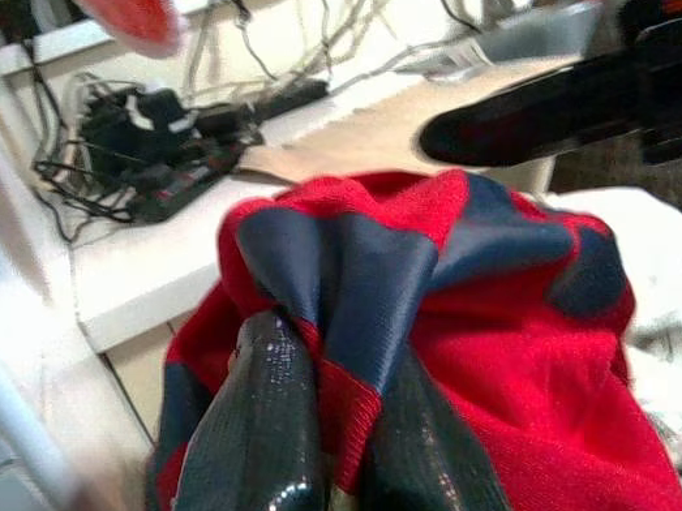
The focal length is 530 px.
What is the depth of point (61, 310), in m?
0.408
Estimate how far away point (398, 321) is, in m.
0.069
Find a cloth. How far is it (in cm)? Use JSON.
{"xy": [532, 355], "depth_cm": 11.7}
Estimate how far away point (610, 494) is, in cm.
9.5
